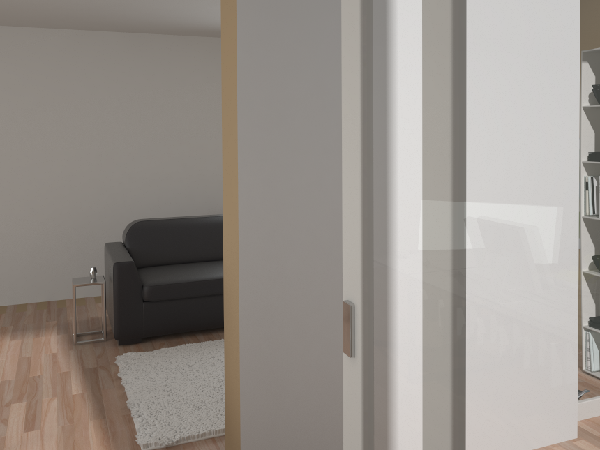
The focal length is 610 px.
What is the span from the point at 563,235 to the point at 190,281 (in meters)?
4.09

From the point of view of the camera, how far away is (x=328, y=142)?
103 inches

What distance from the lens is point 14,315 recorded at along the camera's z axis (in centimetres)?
565

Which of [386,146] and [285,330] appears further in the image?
[285,330]

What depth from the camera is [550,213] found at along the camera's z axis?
1088 millimetres

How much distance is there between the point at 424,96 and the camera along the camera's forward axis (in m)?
1.42

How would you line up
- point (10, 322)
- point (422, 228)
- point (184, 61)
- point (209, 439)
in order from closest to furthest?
point (422, 228) → point (209, 439) → point (10, 322) → point (184, 61)

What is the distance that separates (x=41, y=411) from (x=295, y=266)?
2082 millimetres

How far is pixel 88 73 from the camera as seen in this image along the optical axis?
5.92 meters

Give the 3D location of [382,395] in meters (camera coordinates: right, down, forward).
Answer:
(0.23, 0.46, 1.73)

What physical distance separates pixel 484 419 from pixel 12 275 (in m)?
5.58

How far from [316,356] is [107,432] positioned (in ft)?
4.79

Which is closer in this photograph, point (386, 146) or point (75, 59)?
point (386, 146)

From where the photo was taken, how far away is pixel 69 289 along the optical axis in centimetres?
617

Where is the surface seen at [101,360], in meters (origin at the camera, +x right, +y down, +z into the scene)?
(-1.42, 0.95, 4.56)

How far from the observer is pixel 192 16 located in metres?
5.14

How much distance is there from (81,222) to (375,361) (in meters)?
4.97

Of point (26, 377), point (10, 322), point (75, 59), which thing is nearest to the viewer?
point (26, 377)

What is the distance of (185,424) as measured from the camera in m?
3.52

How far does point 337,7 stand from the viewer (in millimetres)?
2549

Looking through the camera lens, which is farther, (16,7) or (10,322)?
(10,322)

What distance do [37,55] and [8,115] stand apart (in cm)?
63

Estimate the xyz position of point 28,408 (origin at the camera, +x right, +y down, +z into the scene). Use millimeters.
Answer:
(-1603, 1071, 3818)
